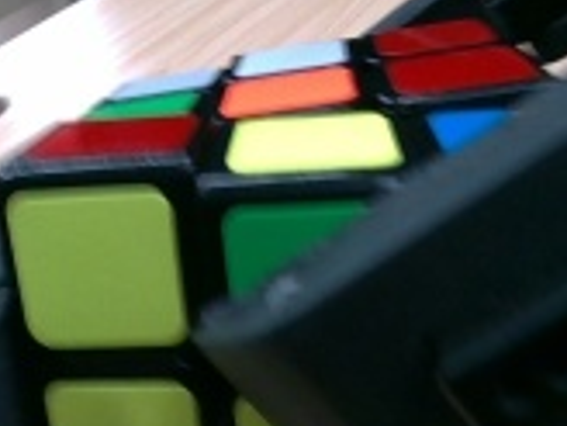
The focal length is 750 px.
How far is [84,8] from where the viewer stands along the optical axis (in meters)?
0.600

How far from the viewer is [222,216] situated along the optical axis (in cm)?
6.6

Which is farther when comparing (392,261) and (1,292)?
(1,292)

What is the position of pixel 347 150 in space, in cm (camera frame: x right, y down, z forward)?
(0.6, -0.6, 6.9)

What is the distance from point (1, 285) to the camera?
78 millimetres

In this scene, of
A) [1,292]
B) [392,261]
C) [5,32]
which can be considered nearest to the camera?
[392,261]

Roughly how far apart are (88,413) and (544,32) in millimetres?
95

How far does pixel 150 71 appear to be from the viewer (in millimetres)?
467

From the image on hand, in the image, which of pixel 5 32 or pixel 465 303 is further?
pixel 5 32

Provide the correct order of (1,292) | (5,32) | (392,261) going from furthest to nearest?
(5,32) > (1,292) > (392,261)

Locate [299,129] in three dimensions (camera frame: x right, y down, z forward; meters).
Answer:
(0.001, -0.008, 0.076)

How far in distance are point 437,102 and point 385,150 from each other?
11 millimetres

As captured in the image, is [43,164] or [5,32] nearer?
[43,164]

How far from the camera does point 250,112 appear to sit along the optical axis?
0.263ft

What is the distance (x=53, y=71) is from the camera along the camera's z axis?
19.86 inches

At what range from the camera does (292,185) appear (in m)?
0.065

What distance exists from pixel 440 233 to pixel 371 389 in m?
0.014

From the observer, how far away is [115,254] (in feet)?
0.226

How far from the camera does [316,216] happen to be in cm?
6.5

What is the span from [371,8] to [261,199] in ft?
1.413

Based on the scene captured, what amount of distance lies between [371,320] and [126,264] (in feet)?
0.079

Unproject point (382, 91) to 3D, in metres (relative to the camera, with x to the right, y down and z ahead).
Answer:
(0.010, -0.013, 0.081)

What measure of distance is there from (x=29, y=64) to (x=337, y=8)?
8.64 inches
